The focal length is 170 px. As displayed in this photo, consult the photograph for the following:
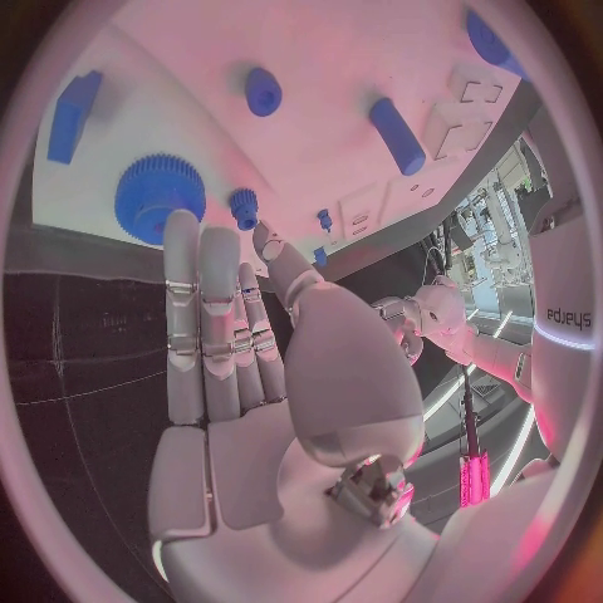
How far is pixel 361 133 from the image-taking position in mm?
87

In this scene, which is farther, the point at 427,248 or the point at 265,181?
the point at 427,248

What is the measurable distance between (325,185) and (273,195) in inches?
1.93

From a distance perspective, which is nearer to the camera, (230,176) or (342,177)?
(230,176)

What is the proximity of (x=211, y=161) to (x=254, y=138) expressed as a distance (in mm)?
34

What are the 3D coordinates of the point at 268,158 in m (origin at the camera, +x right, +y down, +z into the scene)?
(-0.016, -0.068, 0.087)

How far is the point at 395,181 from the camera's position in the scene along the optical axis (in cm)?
16.0

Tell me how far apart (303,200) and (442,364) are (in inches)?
70.69

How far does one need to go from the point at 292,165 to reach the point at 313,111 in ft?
0.114

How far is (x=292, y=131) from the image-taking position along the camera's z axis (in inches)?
2.97

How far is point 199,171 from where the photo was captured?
0.283 feet

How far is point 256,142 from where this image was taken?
0.244ft

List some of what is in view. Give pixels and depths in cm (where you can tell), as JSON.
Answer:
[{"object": "small blue gear", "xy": [243, 205], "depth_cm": 11.6}, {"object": "large blue gear", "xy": [160, 195], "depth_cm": 7.0}, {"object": "cylinder", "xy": [397, 135], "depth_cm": 6.4}, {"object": "block", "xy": [74, 117]}]

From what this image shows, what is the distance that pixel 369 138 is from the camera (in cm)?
9.2

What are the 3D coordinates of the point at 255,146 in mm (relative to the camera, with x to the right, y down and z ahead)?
(-22, -68, 76)

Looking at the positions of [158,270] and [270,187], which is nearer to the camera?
[270,187]

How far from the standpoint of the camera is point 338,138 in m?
0.089

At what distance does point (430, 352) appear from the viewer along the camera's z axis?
1183 mm
